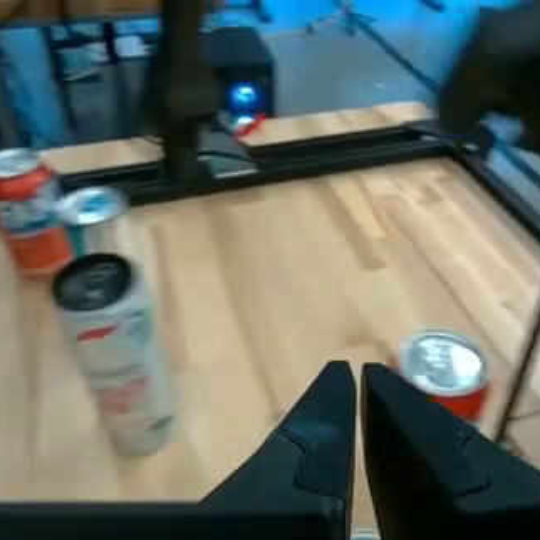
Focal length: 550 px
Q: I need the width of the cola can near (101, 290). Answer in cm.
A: 5.1 cm.
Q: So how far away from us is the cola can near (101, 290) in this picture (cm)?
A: 33.5 cm.
